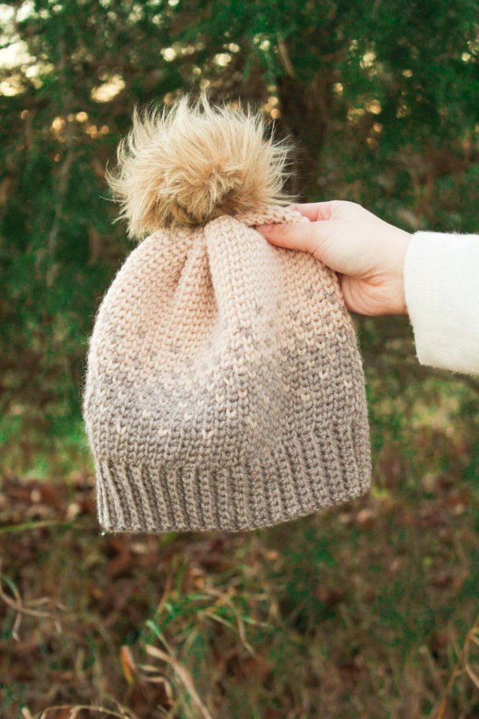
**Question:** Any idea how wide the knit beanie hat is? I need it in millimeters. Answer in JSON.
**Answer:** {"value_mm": 206}

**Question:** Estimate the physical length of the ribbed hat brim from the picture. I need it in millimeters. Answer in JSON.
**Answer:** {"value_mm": 219}

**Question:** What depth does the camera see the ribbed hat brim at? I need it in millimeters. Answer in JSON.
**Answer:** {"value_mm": 811}

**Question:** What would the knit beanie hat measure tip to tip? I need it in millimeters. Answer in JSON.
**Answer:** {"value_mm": 337}

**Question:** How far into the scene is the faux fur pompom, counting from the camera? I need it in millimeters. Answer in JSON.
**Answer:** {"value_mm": 783}

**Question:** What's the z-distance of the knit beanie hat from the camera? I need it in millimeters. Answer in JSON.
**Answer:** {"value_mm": 782}

